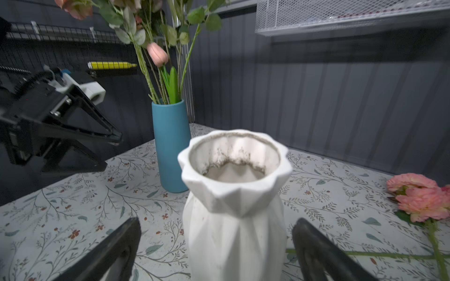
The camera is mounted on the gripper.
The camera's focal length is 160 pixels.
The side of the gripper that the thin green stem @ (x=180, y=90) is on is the left.
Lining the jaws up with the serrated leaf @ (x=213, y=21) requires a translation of 0.2 cm to the left and 14.4 cm up.
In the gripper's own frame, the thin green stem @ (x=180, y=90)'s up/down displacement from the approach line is 1.5 cm up.
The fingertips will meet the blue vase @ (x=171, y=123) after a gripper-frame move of 9.3 cm to the left, 3.9 cm down and 25.1 cm forward.
